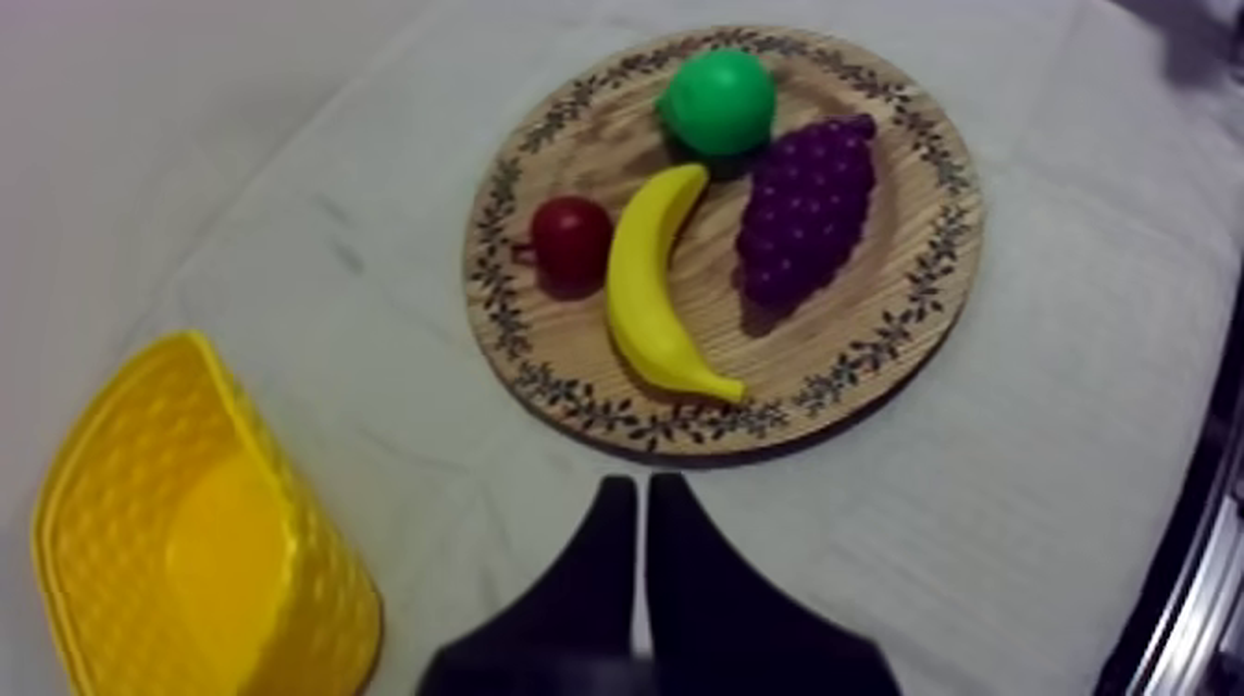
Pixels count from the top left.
If held right in front of the wrist camera, which would block less of the view, the small red fruit at (x=572, y=228) or the round wooden board at (x=819, y=363)?
(A) the round wooden board (B) the small red fruit
(B)
If your eyes travel up the frame, which of the yellow banana or the small red fruit at (x=572, y=228) is the final one they meet?
(A) the yellow banana (B) the small red fruit
(B)
Is it false that the small red fruit at (x=572, y=228) is smaller than the round wooden board at (x=819, y=363) in real life?
(A) yes (B) no
(B)
Rotate the picture 90 degrees clockwise: which edge, top or bottom, is the yellow basket at (x=210, y=595) now closer to?
(A) top (B) bottom
(A)
